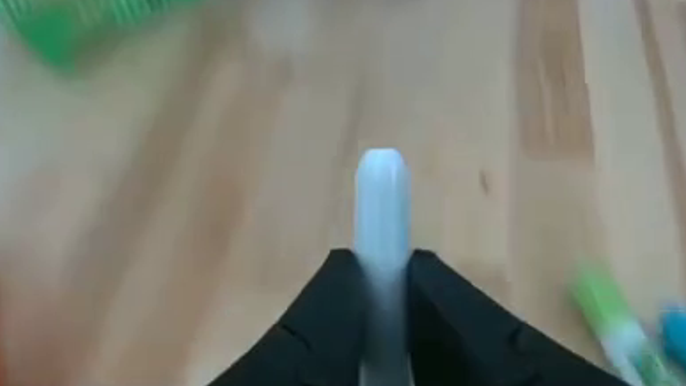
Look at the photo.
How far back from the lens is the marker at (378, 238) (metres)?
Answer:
0.100 metres
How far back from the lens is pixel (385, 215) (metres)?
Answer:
0.101 metres
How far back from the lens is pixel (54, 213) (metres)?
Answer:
0.304 metres
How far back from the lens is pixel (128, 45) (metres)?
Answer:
0.384 metres
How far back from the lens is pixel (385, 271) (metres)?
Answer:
0.100 metres
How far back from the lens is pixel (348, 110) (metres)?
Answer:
0.331 metres
